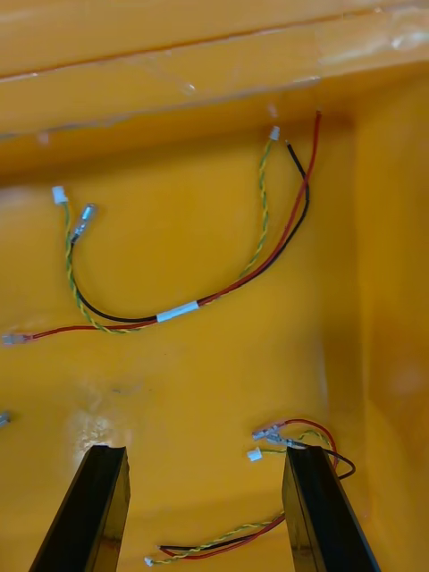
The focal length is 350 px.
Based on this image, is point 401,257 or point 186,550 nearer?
point 401,257

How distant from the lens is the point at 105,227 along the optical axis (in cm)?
17.7

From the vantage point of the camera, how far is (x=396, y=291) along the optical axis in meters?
0.17

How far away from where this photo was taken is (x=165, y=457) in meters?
0.22

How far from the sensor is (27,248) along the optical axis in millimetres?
177

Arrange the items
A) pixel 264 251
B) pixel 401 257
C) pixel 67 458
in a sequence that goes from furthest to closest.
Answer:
pixel 67 458
pixel 264 251
pixel 401 257

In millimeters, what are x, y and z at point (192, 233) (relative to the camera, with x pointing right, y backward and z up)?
(-7, -180, 27)

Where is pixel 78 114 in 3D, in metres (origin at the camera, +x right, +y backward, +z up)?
(-0.038, -0.104, 0.051)

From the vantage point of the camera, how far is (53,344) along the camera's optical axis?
0.634ft

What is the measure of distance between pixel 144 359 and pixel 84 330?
0.04 metres

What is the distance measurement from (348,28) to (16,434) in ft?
0.82

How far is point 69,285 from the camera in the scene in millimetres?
184

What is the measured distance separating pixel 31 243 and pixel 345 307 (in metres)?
0.17

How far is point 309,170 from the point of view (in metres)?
0.17

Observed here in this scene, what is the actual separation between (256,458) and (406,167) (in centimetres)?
18.7

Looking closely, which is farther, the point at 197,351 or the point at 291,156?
the point at 197,351

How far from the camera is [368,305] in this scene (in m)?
0.19
